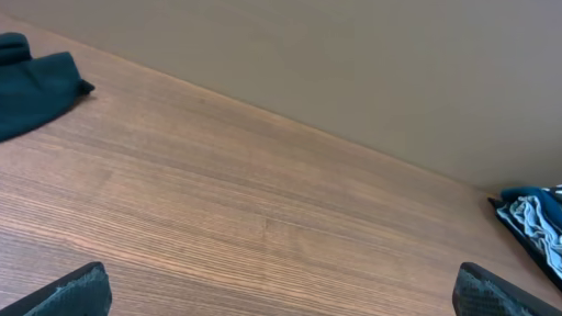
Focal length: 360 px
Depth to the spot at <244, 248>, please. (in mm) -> 337
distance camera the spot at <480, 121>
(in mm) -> 637
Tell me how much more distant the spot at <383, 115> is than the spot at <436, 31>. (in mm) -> 89
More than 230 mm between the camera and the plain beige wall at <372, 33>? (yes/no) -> yes
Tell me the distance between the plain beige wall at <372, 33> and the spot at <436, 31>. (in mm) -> 99
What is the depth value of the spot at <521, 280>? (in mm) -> 500
